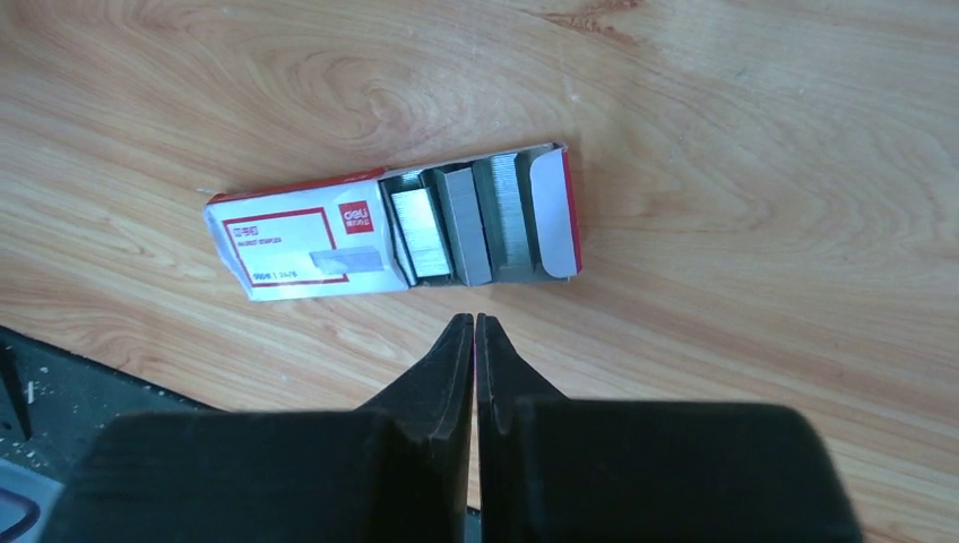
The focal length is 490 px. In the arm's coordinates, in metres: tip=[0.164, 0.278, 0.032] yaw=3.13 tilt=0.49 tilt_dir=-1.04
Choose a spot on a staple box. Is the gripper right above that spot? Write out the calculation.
Staple box: at (300, 243)
Going straight down, the gripper lands at: (474, 294)
Error right in the image ~ -0.055 m
Error up in the image ~ 0.019 m
Image right, in the arm's axes = (cos(yaw), sin(yaw)) = (cos(3.13), sin(3.13)) = (-1.000, 0.012)
Image up, in the arm's axes = (-sin(yaw), cos(yaw)) = (-0.012, -1.000)
Move = error right * image right + error up * image up = -0.055 * (-1.000, 0.012) + 0.019 * (-0.012, -1.000) = (0.055, -0.020) m
New position = tip + move = (0.164, 0.278) + (0.055, -0.020) = (0.219, 0.258) m
Distance to move = sqrt(0.055**2 + (-0.020)**2) = 0.059 m
Lined up (within 0.02 m)? 0.059 >= 0.02, so no
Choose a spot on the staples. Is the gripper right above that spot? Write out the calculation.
Staples: at (422, 232)
Going straight down, the gripper lands at: (474, 294)
Error right in the image ~ -0.012 m
Error up in the image ~ 0.026 m
Image right, in the arm's axes = (cos(yaw), sin(yaw)) = (cos(3.13), sin(3.13)) = (-1.000, 0.012)
Image up, in the arm's axes = (-sin(yaw), cos(yaw)) = (-0.012, -1.000)
Move = error right * image right + error up * image up = -0.012 * (-1.000, 0.012) + 0.026 * (-0.012, -1.000) = (0.012, -0.026) m
New position = tip + move = (0.164, 0.278) + (0.012, -0.026) = (0.176, 0.252) m
Distance to move = sqrt(0.012**2 + (-0.026)**2) = 0.029 m
Lined up (within 0.02 m)? 0.029 >= 0.02, so no
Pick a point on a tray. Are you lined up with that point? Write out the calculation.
Tray: at (25, 491)
Going straight down, the gripper lands at: (474, 294)
Error right in the image ~ -0.304 m
Error up in the image ~ -0.185 m
Image right, in the arm's axes = (cos(yaw), sin(yaw)) = (cos(3.13), sin(3.13)) = (-1.000, 0.012)
Image up, in the arm's axes = (-sin(yaw), cos(yaw)) = (-0.012, -1.000)
Move = error right * image right + error up * image up = -0.304 * (-1.000, 0.012) + (-0.185) * (-0.012, -1.000) = (0.306, 0.181) m
New position = tip + move = (0.164, 0.278) + (0.306, 0.181) = (0.470, 0.459) m
Distance to move = sqrt(0.306**2 + 0.181**2) = 0.356 m
Lined up (within 0.02 m)? 0.356 >= 0.02, so no
